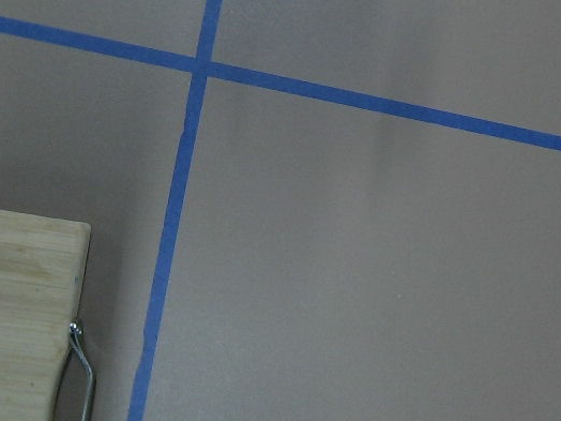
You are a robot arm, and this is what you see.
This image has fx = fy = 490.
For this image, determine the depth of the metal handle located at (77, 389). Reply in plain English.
The picture puts the metal handle located at (77, 389) at a depth of 0.328 m.
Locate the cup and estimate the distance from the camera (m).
I don't see any cup in this image.
